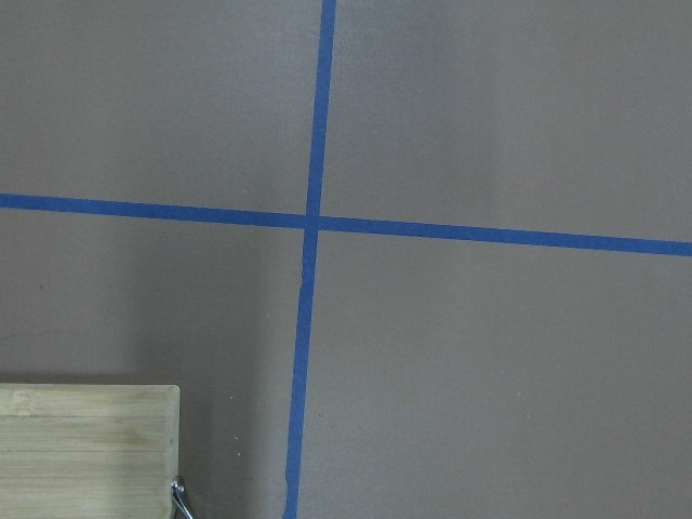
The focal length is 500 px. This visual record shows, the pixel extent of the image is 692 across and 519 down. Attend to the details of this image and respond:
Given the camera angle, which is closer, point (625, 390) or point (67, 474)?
point (67, 474)

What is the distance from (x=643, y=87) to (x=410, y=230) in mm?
217

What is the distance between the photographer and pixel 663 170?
0.384 metres

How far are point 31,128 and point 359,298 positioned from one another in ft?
0.883

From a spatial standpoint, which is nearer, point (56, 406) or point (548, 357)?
point (56, 406)

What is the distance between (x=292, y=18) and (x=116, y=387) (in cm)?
29.5

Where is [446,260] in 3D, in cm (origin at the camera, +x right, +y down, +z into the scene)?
(7.4, 0.2, 37.2)

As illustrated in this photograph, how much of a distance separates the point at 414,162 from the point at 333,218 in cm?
7.4

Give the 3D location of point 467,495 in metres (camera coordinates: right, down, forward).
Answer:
(0.088, 0.173, 0.363)

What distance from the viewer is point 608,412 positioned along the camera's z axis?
14.62 inches

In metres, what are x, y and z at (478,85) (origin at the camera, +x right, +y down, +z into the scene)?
(0.101, -0.131, 0.381)

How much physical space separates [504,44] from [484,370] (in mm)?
248

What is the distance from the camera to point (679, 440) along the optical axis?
1.223 ft

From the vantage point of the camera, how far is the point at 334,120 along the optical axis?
1.226 feet

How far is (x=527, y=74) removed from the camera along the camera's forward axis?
0.383 metres

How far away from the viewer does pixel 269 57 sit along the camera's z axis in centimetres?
37.4

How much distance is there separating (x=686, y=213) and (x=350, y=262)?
0.262 meters

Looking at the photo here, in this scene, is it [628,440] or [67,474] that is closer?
[67,474]

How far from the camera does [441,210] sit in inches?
14.72

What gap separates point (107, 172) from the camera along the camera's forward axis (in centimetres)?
36.3

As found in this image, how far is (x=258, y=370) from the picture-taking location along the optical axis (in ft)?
1.182
